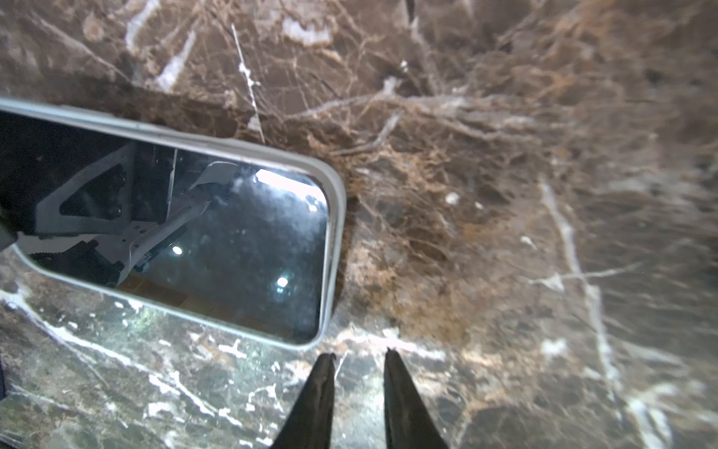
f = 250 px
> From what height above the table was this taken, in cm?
8.8 cm.
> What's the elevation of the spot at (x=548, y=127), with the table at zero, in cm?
0.0 cm.
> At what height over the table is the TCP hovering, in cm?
1.6 cm.
